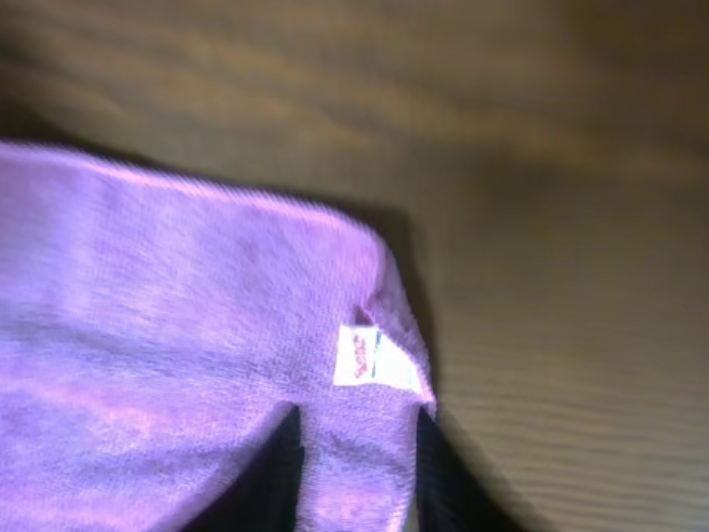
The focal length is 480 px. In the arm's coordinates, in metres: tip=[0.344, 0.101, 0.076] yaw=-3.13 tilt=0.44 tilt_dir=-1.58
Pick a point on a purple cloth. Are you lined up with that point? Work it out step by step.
Purple cloth: pixel (121, 297)
Where the gripper would land: (354, 358)
Offset right in the image ≈ -0.090 m
Offset up in the image ≈ 0.022 m
Image right, in the arm's axes = (cos(yaw), sin(yaw)) = (cos(-3.13), sin(-3.13)) = (-1.000, -0.012)
Image up, in the arm's axes = (-sin(yaw), cos(yaw)) = (0.012, -1.000)
Move = offset right × image right + offset up × image up = -0.090 × (-1.000, -0.012) + 0.022 × (0.012, -1.000) = (0.090, -0.021) m
New position = tip + move = (0.344, 0.101) + (0.090, -0.021) = (0.434, 0.080) m
Length of the move = √(0.090² + (-0.021)²) = 0.092 m
Lined up (within 0.02 m)? 0.092 ≥ 0.02, so no
